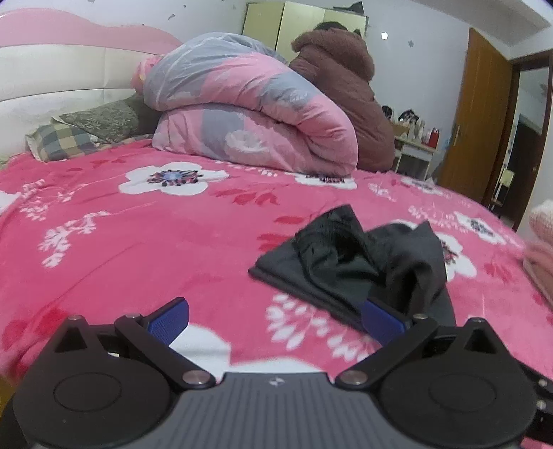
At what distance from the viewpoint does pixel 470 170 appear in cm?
203.0

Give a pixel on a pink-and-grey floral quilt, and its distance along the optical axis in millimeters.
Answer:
(244,111), 767 millimeters

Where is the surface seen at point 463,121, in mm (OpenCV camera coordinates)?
(1684, -958, 1831)

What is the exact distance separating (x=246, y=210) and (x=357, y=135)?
0.77m

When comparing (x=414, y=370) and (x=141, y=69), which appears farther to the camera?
(x=141, y=69)

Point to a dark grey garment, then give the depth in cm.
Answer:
[362, 264], 34.3 cm

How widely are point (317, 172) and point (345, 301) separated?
60.3cm

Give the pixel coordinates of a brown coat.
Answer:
(345, 82)

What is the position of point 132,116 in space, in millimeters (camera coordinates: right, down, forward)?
(-531, -405, 823)

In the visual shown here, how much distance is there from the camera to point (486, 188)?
218.0cm

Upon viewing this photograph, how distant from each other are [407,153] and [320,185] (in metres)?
1.74

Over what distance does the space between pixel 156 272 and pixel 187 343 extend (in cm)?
11.0

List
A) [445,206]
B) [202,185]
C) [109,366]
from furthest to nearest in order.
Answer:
[445,206], [202,185], [109,366]

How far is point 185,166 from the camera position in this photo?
670 mm

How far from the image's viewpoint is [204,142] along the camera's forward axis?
774 mm

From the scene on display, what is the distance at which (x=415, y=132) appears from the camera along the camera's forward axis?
79.90 inches

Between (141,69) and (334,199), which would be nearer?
(334,199)

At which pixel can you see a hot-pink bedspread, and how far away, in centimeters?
(130, 235), 33.6 centimeters

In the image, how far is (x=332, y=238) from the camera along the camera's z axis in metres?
0.36

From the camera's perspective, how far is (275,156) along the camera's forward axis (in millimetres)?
776

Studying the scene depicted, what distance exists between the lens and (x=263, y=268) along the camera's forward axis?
0.31 metres
